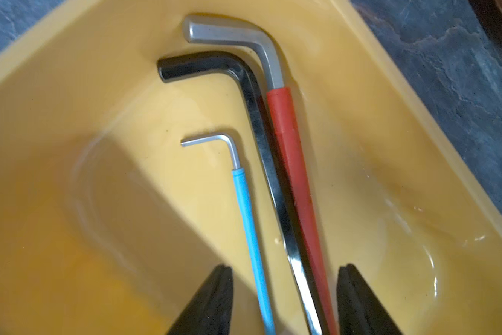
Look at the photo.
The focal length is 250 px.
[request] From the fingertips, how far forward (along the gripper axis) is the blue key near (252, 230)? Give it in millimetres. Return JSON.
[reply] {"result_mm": 45}
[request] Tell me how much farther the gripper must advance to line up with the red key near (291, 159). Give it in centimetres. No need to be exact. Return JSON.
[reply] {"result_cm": 6}
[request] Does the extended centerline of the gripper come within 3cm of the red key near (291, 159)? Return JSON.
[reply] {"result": true}
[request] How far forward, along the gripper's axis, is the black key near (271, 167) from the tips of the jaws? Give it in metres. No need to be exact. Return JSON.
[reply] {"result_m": 0.05}
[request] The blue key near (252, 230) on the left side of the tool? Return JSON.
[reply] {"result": true}
